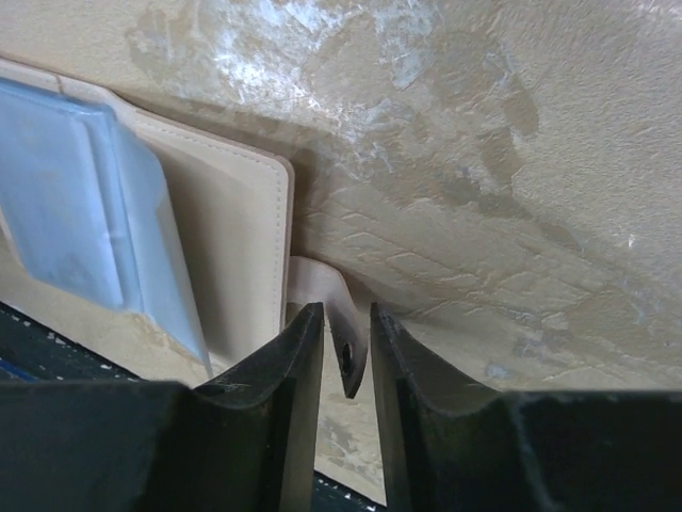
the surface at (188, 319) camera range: 16.1 centimeters.
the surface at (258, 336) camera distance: 16.5 centimeters.
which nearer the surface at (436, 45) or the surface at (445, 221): The surface at (436, 45).
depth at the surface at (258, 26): 11.6 centimeters.
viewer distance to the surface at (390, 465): 9.5 centimeters.
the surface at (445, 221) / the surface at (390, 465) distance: 7.0 centimeters.
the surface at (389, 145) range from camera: 12.1 centimeters.
